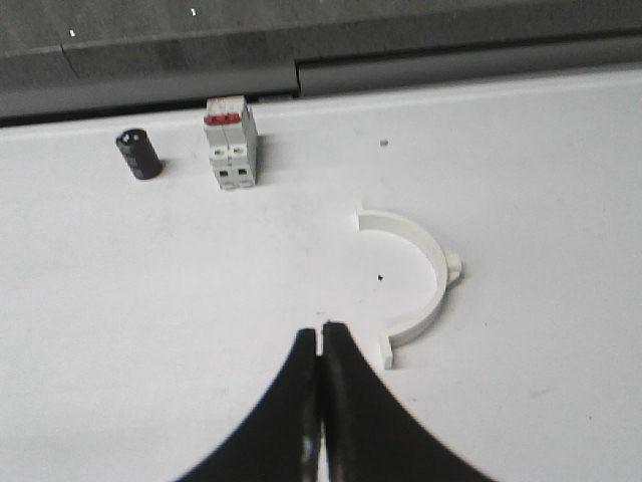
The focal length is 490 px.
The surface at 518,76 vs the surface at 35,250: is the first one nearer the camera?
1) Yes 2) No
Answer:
2
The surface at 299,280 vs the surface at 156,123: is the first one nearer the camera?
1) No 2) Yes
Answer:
2
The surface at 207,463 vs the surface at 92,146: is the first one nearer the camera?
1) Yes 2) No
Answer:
1
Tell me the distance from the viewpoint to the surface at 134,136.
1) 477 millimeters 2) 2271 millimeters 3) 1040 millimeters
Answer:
1
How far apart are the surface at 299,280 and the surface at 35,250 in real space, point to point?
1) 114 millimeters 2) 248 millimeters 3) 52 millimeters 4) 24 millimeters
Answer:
2
